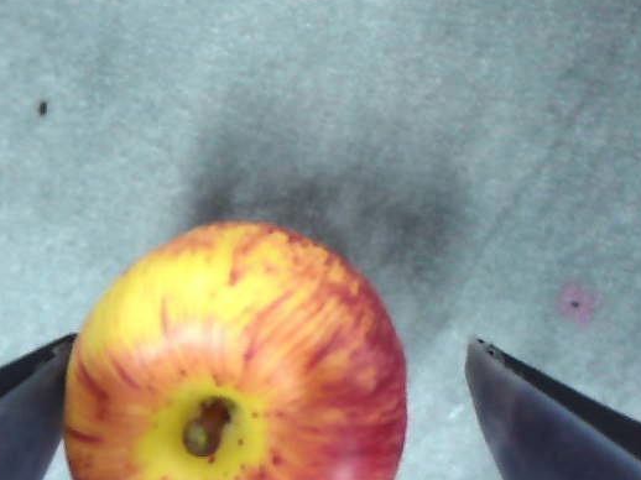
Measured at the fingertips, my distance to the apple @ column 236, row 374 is 4 centimetres.
